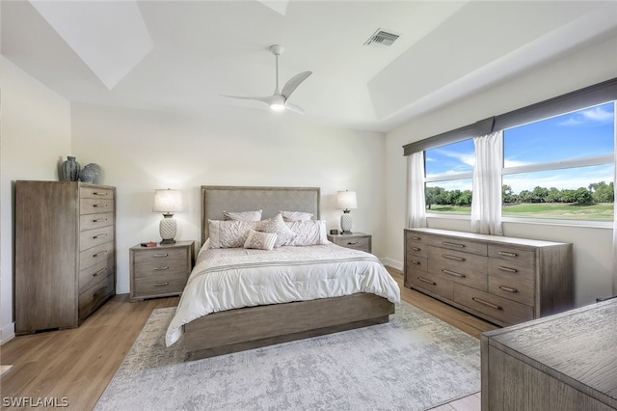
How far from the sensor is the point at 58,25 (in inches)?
79.0

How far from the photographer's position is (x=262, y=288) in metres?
2.24

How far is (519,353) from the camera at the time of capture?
0.67 meters

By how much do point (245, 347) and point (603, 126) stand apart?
377cm

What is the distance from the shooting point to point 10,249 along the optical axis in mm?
2439

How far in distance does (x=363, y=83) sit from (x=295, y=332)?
361 centimetres

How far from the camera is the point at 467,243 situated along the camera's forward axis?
2906 millimetres

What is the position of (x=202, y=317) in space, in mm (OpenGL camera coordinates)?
(-855, -909, -2064)

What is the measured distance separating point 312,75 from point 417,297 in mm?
3413

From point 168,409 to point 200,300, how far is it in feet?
2.26

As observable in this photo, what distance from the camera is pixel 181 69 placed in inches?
127

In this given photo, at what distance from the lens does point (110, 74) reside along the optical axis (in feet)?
9.43

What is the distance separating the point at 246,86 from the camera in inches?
135

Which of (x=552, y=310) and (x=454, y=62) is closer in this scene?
(x=552, y=310)

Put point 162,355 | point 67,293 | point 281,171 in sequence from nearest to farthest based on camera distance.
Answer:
point 162,355
point 67,293
point 281,171

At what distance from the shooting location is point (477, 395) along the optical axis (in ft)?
5.59

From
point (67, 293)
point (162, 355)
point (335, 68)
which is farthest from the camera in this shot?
point (335, 68)

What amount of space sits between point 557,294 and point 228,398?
2.93 meters

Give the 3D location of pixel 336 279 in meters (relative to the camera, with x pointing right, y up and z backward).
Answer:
(0.27, -0.71, -2.46)

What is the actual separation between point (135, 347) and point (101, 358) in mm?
234

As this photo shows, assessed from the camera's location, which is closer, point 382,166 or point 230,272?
point 230,272

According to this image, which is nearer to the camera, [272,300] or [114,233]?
[272,300]

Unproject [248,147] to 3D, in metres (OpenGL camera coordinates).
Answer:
(-1.00, 0.97, -4.24)
